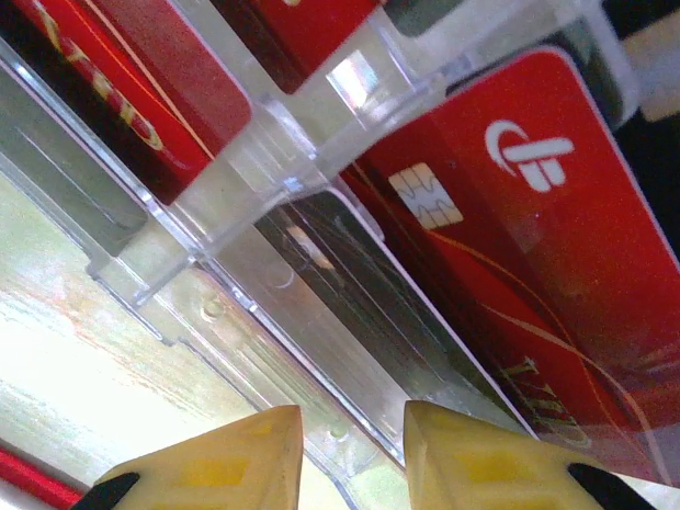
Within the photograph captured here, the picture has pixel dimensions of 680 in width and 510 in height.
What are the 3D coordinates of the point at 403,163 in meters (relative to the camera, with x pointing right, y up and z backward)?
(0.009, 0.014, -0.063)

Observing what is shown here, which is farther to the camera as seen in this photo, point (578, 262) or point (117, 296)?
point (117, 296)

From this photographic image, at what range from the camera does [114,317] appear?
128 mm

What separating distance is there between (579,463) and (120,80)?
96 mm

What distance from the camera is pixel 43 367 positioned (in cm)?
12.6

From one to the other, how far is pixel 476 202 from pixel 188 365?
109 mm

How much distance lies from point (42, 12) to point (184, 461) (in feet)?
0.255

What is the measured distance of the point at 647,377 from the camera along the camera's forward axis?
0.210ft

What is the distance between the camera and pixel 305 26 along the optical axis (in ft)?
0.202

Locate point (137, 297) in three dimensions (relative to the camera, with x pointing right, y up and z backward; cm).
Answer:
(-6.0, -1.3, -12.7)

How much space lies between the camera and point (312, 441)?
0.491 ft

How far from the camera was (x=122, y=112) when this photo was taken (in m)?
0.080

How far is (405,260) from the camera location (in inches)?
3.15

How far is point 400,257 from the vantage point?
0.262ft

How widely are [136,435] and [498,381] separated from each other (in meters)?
0.113

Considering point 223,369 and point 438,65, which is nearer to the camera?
point 438,65

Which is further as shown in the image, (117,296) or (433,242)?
(117,296)

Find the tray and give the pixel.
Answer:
(287, 124)
